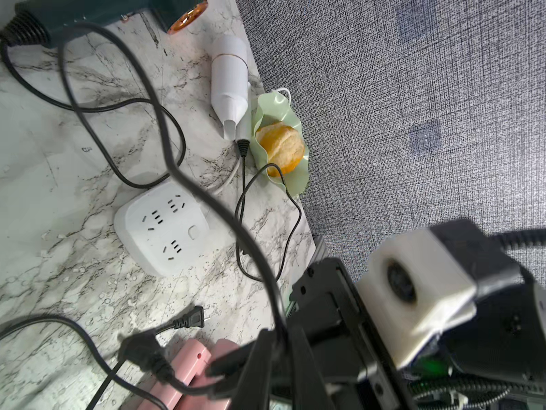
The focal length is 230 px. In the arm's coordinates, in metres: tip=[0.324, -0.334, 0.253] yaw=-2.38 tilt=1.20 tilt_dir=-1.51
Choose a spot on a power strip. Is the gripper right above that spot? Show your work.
Power strip: pixel (162, 226)
Going straight down, the gripper lands at: (61, 313)
Error right in the picture ~ 0.066 m
Error up in the picture ~ 0.086 m
Picture right, in the arm's axes = (cos(yaw), sin(yaw)) = (cos(-2.38), sin(-2.38)) = (-0.724, -0.690)
Picture up, in the arm's axes = (-sin(yaw), cos(yaw)) = (0.690, -0.724)
Move = error right * picture right + error up * picture up = 0.066 * (-0.724, -0.690) + 0.086 * (0.690, -0.724) = (0.012, -0.108) m
Target = tip + move = (0.324, -0.334) + (0.012, -0.108) = (0.336, -0.442) m
Length of the move = sqrt(0.012**2 + (-0.108)**2) = 0.109 m
Lined up (within 0.02 m)? 0.109 >= 0.02, so no
